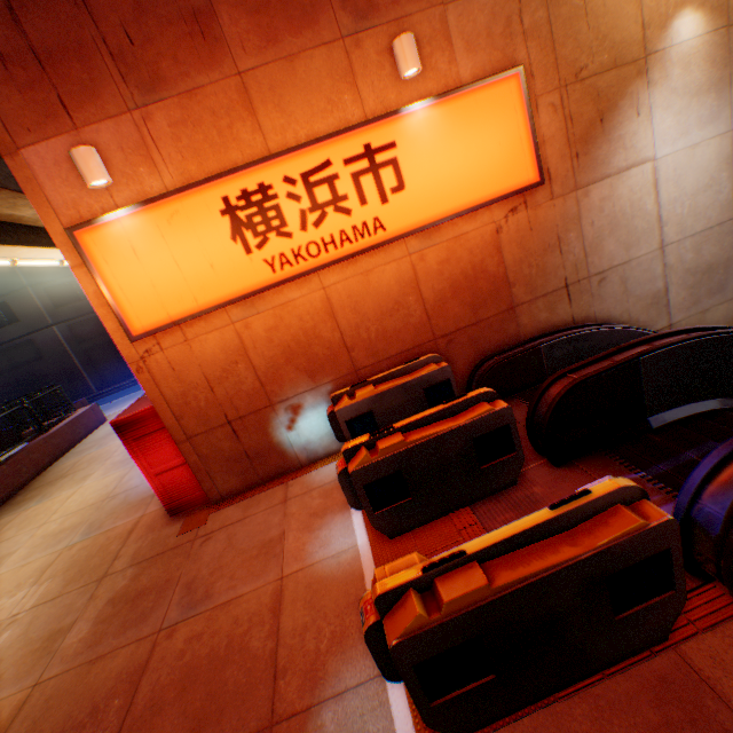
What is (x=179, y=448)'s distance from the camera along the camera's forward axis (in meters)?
6.30

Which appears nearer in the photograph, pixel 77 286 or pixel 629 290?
pixel 629 290

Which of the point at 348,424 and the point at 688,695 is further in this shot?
the point at 348,424

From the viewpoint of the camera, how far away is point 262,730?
2.97m

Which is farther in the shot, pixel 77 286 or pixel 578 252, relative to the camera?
pixel 77 286

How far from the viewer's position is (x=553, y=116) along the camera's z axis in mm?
5738

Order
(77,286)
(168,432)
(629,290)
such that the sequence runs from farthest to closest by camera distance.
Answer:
(77,286), (629,290), (168,432)

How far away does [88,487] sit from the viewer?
9.50 m

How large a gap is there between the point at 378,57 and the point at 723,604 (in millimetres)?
6977

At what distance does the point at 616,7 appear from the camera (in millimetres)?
5484

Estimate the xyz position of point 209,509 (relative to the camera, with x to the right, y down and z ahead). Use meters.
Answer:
(-2.75, 2.49, 6.40)

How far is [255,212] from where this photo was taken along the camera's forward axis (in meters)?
5.22

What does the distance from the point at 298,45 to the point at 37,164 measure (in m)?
3.80

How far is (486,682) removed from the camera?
7.90 feet

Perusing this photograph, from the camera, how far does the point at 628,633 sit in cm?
252

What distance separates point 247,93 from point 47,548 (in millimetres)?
8922

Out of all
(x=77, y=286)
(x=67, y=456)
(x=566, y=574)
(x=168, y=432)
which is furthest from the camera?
(x=77, y=286)

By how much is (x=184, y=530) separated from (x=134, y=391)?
72.0ft

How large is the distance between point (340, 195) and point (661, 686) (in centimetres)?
592

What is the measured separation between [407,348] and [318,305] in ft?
5.50

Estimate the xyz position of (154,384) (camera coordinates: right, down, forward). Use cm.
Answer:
(-336, 28, 579)

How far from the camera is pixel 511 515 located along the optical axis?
4.03m

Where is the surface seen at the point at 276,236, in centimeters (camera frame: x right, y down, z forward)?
(-131, -190, 534)
